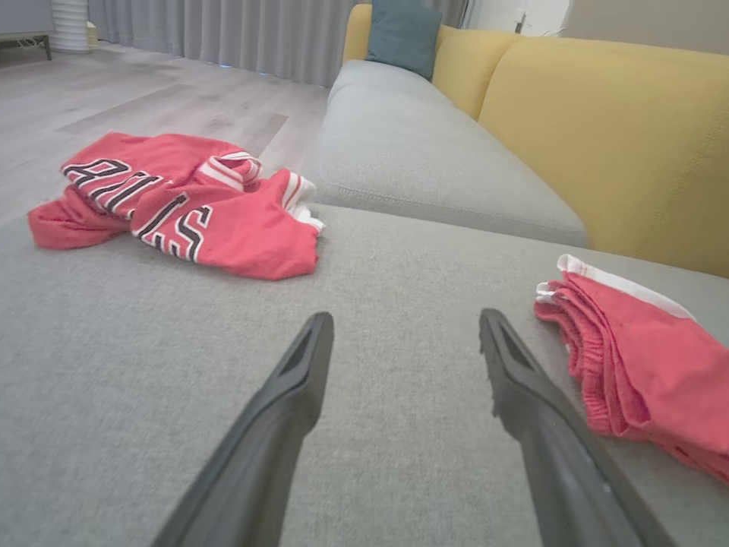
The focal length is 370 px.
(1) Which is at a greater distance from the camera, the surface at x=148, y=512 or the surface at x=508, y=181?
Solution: the surface at x=508, y=181
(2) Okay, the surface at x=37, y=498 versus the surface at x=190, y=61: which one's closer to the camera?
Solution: the surface at x=37, y=498
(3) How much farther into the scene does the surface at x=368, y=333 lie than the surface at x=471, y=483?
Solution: 7.7 centimeters
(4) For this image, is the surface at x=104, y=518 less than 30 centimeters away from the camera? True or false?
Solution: true
